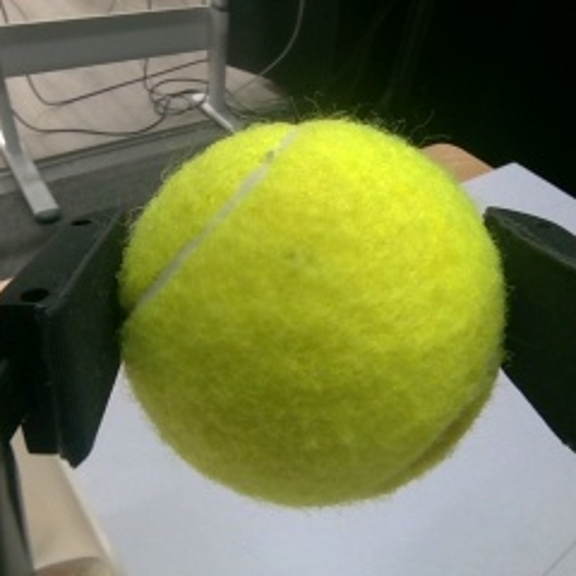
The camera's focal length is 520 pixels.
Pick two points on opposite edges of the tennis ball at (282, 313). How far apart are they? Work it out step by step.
Actual span ≈ 6.7 cm
Edges: (126, 313), (502, 313)
Span in the image = 502 − 126 = 376 px
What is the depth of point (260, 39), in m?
1.989
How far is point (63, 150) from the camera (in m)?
1.820
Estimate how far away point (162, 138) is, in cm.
195.8
